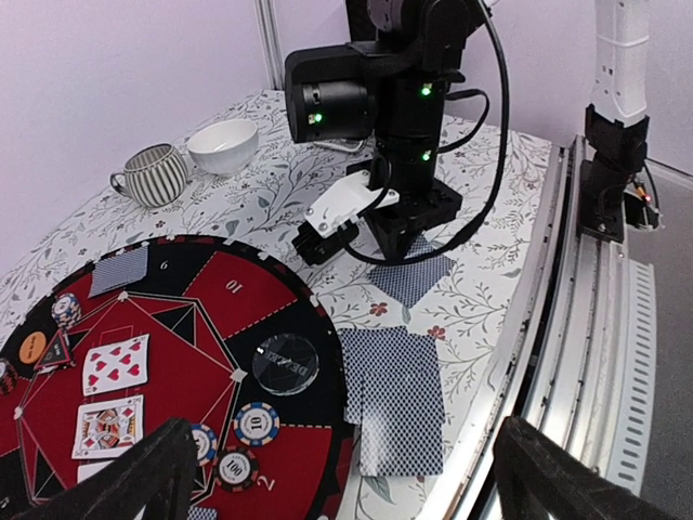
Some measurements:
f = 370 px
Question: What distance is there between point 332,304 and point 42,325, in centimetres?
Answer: 39 centimetres

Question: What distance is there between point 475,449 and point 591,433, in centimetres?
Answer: 11 centimetres

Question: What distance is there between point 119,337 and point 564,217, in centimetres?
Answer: 58 centimetres

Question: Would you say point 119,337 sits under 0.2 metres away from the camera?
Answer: No

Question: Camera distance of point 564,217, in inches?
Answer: 18 inches

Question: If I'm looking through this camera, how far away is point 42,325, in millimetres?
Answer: 373 millimetres

